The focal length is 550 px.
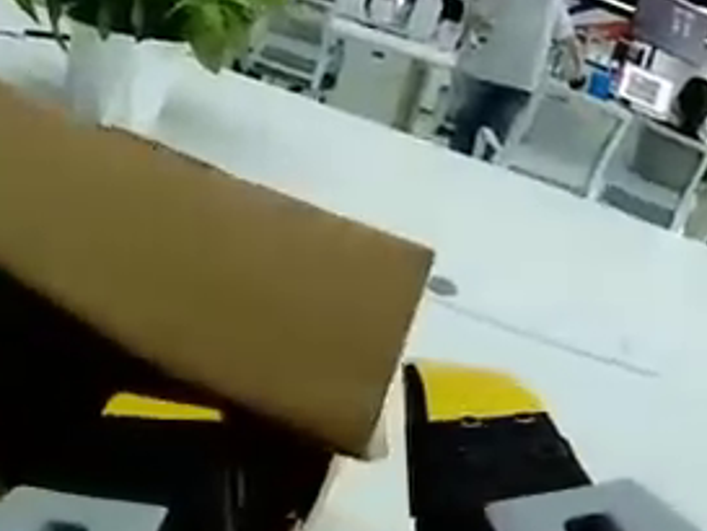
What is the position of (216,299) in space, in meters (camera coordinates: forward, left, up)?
(0.093, 0.023, -0.006)

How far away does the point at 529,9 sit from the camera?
2373 millimetres

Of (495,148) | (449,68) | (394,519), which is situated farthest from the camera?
(449,68)

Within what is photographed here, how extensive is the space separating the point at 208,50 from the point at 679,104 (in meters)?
2.18

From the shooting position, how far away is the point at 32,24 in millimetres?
971

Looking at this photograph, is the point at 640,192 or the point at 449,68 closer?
the point at 640,192

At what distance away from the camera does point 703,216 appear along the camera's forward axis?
3283mm

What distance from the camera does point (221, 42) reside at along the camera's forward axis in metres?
0.62

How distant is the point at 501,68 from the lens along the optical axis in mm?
2515

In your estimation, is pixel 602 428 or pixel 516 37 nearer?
pixel 602 428

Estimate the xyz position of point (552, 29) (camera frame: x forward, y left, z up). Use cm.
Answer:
(240.5, -101.7, 111.9)

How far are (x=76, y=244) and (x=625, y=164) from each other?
8.135 feet

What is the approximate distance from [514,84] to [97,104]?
2.30 m

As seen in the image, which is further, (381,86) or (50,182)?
(381,86)

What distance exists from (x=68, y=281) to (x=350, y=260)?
2.05 inches

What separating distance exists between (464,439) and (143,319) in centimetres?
5.7

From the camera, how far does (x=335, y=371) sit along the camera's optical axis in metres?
0.09

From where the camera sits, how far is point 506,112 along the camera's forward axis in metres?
2.58

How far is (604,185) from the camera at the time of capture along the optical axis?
2.24 metres

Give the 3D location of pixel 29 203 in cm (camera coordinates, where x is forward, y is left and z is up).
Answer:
(9.7, 6.6, 0.9)

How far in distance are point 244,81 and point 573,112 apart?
1455mm

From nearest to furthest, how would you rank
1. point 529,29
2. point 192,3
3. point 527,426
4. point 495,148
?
point 527,426
point 192,3
point 495,148
point 529,29

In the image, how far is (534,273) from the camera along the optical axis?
2.081ft
